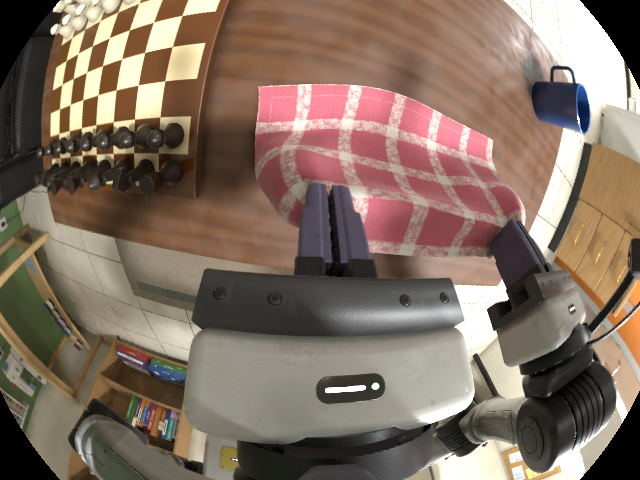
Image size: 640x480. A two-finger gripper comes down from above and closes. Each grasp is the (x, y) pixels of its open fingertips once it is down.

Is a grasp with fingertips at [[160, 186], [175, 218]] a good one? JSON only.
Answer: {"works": false, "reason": "finger_hits_object"}

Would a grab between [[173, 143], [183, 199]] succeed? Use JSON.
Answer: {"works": false, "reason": "slips"}

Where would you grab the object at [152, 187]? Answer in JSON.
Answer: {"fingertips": [[159, 149], [171, 200]]}

